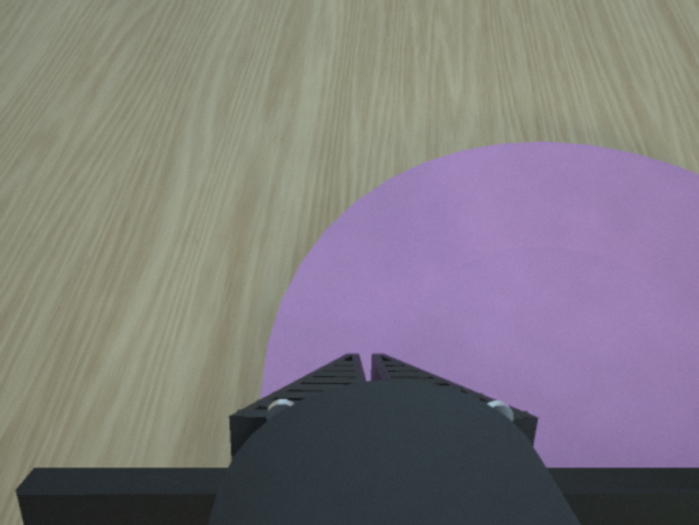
* **greater camera distance (the spot at [283, 60], the plate at [522, 294]):** the spot at [283, 60]
* **the spot at [494, 149] depth:** 19.1cm
* **the spot at [227, 343] distance to camera:** 17.5cm
* **distance from camera to the spot at [88, 99]:** 26.5cm
* **3D distance between the plate at [522, 294] and the spot at [88, 99]:** 25.4cm
* **nearer item, the spot at [492, 212] vs the spot at [275, 54]:** the spot at [492, 212]
* **Euclidean the spot at [283, 60]–the spot at [275, 54]:** 0.9cm
* **the spot at [165, 416] depth:** 16.3cm
